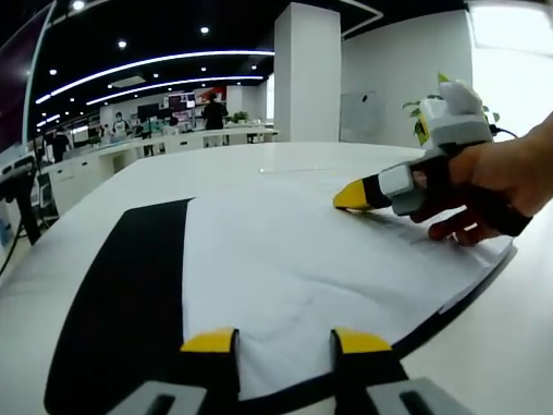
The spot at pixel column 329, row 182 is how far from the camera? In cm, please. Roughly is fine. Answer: The camera is 37 cm from the spot at pixel column 329, row 182.
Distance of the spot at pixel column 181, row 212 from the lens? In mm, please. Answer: Estimated at 292 mm.
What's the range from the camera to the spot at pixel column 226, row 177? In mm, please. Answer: Depth: 468 mm.
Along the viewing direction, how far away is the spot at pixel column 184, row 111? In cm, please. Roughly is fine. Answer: Its depth is about 443 cm.
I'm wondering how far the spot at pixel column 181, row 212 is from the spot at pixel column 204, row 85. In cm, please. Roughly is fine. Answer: That's roughly 708 cm.
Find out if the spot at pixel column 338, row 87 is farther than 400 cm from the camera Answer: No
